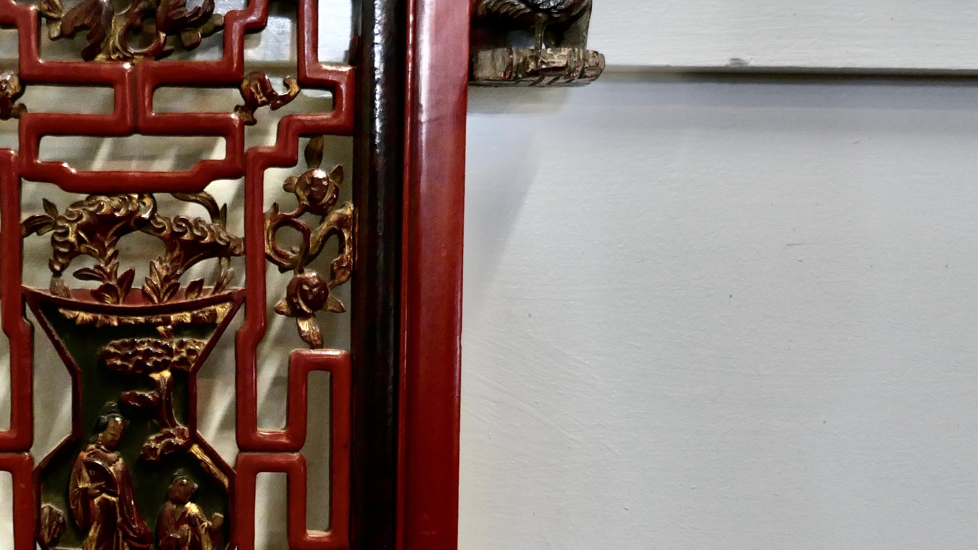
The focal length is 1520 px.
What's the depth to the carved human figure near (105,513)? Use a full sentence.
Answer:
The carved human figure near (105,513) is at a depth of 72.2 cm.
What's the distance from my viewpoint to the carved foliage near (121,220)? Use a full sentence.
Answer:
The carved foliage near (121,220) lies at roughly 70.9 cm from the camera.
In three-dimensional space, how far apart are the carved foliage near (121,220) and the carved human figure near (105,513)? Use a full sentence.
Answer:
A straight line from the carved foliage near (121,220) to the carved human figure near (105,513) would be 13.8 cm long.
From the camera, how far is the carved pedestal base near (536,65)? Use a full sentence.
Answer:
From the lens, the carved pedestal base near (536,65) is about 69.7 cm away.
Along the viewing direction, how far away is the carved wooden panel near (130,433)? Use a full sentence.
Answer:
The camera is separated from the carved wooden panel near (130,433) by 72.5 cm.
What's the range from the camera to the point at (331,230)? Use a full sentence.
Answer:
The point at (331,230) has a depth from the camera of 71.2 cm.
